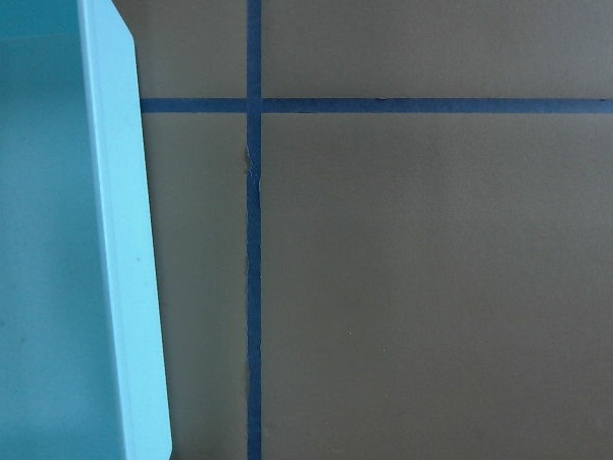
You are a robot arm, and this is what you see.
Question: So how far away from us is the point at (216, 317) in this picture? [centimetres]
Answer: ~33.1 centimetres

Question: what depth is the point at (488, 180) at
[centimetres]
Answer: ~33.5 centimetres

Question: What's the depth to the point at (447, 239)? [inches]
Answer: ~13.2 inches

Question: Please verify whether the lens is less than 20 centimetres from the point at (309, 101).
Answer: no

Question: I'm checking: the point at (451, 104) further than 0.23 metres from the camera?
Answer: yes

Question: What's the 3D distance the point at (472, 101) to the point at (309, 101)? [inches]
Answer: ~4.6 inches

